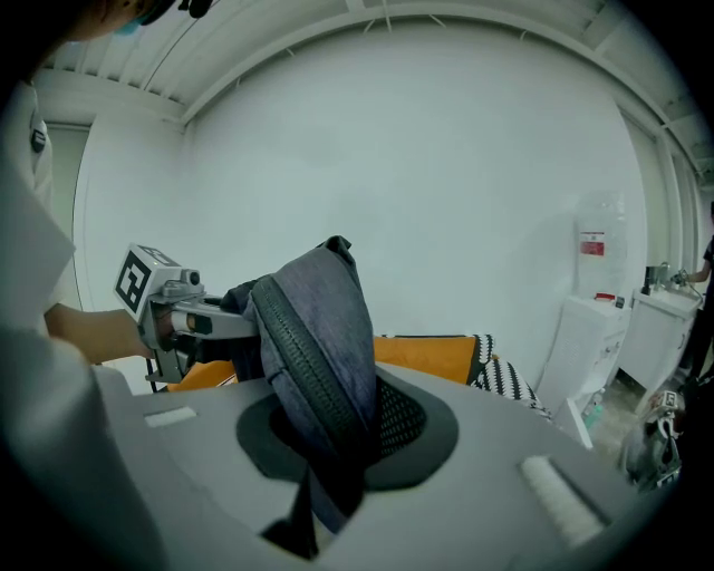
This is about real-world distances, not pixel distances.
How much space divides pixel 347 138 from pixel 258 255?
2.851ft

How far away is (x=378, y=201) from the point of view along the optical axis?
78.6 centimetres

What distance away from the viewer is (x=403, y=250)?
79.2cm

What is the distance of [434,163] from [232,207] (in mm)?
1297

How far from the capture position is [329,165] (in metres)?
0.814

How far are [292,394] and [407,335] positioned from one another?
2.792 ft

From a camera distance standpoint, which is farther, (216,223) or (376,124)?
(216,223)

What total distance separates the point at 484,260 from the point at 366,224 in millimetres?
610

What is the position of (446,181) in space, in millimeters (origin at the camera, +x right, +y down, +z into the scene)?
(438, -481, 687)

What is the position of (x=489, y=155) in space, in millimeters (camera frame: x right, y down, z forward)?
(658, -620, 586)

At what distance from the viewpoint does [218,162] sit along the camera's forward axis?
39.62 inches

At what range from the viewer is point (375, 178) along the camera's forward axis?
2.536ft

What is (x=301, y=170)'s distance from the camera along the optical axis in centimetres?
85.1

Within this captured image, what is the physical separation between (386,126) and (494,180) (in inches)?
24.38

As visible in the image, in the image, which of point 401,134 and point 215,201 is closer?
point 401,134

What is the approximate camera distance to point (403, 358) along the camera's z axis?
721 mm

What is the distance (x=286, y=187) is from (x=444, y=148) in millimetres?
889

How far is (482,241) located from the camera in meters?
0.686

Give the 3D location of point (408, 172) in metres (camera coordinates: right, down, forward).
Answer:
(0.261, -0.536, 0.728)

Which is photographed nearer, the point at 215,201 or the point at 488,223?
the point at 488,223

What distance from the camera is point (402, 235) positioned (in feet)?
2.574
